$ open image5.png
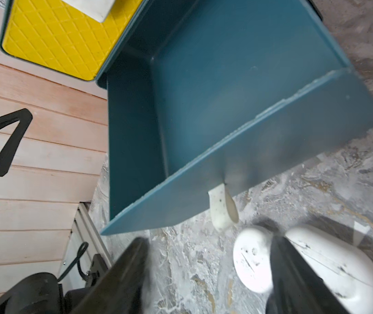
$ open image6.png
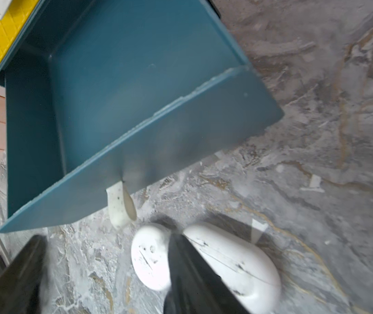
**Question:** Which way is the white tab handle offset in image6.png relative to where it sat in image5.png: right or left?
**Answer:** Left.

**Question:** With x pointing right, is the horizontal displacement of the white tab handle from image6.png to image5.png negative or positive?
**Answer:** Positive.

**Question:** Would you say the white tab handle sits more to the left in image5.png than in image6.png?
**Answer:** No.

